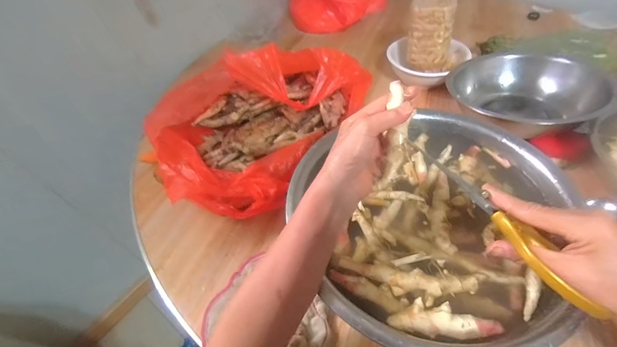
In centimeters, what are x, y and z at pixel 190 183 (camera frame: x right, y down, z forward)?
(-17.6, 1.4, 43.3)

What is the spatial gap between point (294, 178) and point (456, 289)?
0.24 metres

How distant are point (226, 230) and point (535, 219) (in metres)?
0.43

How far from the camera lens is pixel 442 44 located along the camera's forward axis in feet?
2.15

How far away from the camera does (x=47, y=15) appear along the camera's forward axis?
709 millimetres

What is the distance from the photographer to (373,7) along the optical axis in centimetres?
95.5

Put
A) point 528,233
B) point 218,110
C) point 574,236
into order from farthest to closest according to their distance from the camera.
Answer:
point 218,110, point 528,233, point 574,236

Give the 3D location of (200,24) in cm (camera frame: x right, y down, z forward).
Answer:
(-37.4, -51.6, 99.0)

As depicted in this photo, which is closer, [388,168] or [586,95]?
[388,168]

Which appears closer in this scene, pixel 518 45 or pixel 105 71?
pixel 518 45

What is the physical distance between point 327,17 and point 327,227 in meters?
0.83

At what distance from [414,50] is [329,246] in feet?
1.90

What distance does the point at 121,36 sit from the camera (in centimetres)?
83.3

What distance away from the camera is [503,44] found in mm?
697

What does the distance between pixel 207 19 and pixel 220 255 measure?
34.62 inches

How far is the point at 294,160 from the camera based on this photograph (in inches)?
18.68

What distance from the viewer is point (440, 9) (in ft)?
1.98

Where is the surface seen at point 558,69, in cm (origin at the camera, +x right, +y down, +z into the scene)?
(51.2, -21.2, 57.5)

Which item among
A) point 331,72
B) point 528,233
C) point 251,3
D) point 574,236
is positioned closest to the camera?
point 574,236

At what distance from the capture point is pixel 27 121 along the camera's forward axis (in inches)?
31.34

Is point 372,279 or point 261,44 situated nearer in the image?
point 372,279

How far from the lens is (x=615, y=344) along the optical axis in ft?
1.12

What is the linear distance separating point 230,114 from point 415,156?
36.5 centimetres
